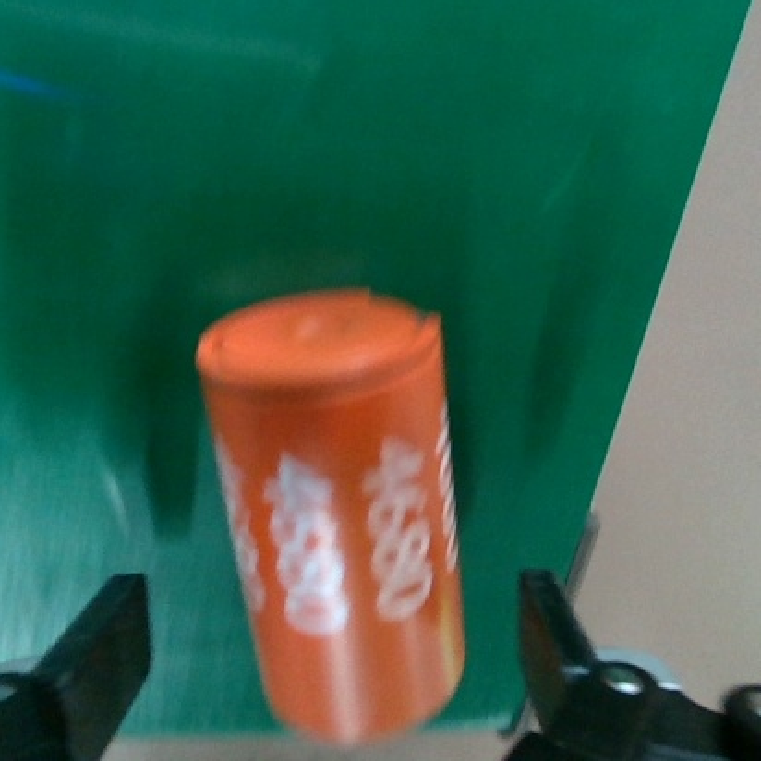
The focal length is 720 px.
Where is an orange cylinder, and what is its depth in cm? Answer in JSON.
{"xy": [335, 521], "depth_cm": 12.4}
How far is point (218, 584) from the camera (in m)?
0.170
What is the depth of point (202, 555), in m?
0.166
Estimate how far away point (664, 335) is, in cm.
25.8
